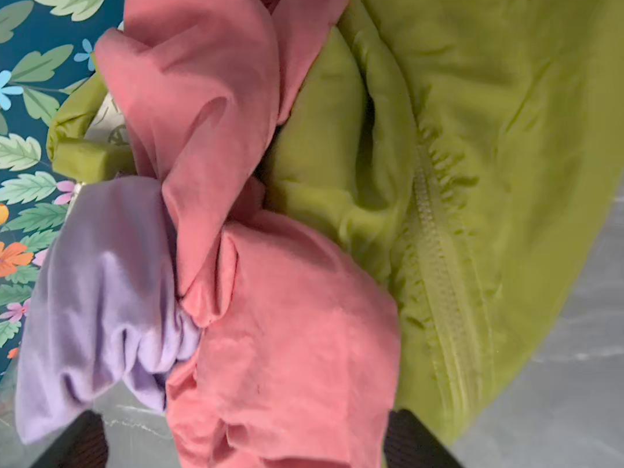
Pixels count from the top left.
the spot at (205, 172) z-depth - 170 millimeters
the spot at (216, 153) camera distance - 168 millimeters
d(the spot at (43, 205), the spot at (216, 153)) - 366 millimeters
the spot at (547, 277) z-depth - 207 millimeters
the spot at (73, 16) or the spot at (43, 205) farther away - The spot at (43, 205)
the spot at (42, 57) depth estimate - 287 millimeters
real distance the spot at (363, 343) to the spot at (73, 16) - 323 millimeters
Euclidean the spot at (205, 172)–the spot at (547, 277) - 166 millimeters
